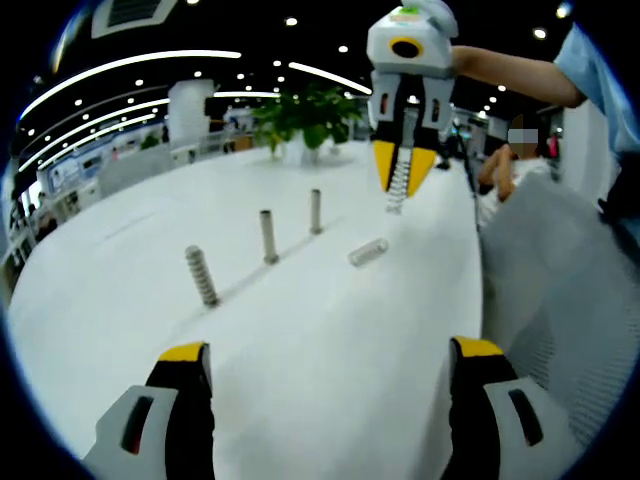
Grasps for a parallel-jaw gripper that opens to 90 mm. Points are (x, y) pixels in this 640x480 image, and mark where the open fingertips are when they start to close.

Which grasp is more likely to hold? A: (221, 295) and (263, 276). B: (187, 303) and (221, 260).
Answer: B

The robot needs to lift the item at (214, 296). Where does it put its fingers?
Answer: [[183, 287], [222, 271]]

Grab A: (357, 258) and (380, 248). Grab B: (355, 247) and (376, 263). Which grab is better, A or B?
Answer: B

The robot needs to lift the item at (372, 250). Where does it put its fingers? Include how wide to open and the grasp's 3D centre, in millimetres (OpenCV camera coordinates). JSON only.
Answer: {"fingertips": [[358, 245], [377, 263]], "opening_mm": 40, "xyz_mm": [47, 11, 240]}

